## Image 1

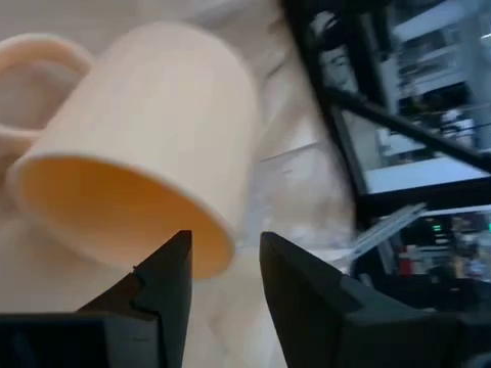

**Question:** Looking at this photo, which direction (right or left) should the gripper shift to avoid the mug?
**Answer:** right

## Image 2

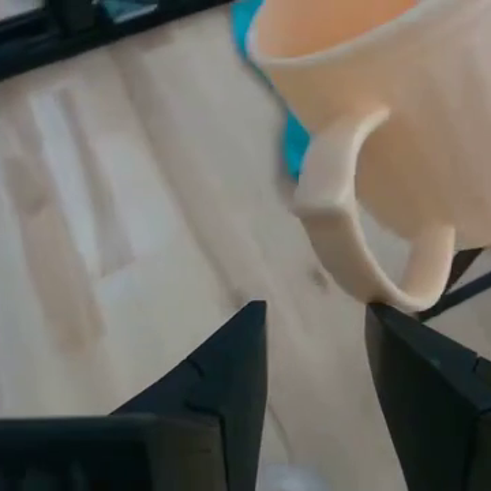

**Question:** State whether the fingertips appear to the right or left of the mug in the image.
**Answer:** left

